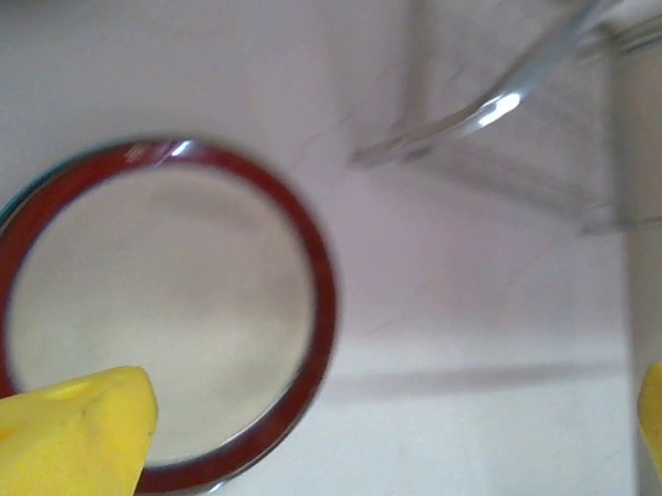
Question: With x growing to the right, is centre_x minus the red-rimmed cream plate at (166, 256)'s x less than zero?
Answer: no

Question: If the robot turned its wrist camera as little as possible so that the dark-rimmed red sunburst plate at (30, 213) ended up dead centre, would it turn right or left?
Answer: left

